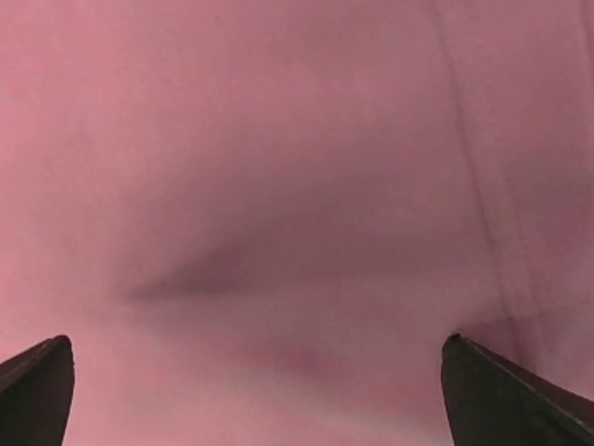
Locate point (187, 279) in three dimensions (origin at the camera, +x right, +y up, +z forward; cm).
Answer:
(-2.7, -1.4, 15.5)

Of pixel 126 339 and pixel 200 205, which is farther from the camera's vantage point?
pixel 126 339

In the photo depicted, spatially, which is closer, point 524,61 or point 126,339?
point 524,61

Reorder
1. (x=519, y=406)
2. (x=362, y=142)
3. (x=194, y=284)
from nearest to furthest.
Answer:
(x=519, y=406), (x=362, y=142), (x=194, y=284)

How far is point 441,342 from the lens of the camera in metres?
0.152

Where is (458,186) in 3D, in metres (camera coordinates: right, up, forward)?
(0.033, 0.007, 0.133)

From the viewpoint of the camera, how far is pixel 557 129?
0.410 ft

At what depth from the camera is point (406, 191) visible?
136 millimetres

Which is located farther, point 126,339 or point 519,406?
point 126,339

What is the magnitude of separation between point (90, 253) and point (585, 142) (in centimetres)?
11.2

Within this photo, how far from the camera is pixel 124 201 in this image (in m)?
0.147

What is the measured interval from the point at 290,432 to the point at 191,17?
0.361ft

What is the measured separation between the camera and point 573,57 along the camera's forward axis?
0.119m

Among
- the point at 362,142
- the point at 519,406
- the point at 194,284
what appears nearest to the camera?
the point at 519,406

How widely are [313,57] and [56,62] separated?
0.054 meters

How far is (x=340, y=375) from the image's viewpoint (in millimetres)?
161

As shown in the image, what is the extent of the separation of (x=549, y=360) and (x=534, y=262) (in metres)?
0.027

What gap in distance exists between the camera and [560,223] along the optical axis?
133mm

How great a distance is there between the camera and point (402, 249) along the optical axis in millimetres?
142

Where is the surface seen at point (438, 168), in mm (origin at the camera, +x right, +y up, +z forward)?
(28, 11, 132)

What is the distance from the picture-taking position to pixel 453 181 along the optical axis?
0.133 m

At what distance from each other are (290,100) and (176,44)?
0.025m

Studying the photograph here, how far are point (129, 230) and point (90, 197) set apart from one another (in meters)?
0.012
